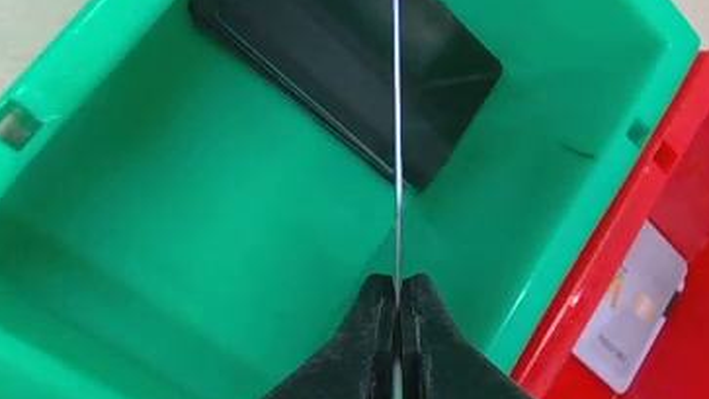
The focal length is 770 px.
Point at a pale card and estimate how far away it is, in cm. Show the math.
Pixel: (627, 306)
Edges: (597, 375), (671, 243)
Size in the image = √((671 - 597)² + (375 - 243)²) = 151 px
True size ≈ 5.9 cm
Distance from the camera = focal length × true size / size in the image = 770 × 5.9 / 151 = 30.1 cm
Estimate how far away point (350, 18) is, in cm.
23.5
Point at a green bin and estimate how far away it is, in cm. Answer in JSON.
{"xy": [137, 237], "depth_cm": 21.4}
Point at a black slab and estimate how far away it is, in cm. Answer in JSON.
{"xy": [342, 22], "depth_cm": 23.4}
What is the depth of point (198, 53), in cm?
21.9
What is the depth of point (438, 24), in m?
0.249
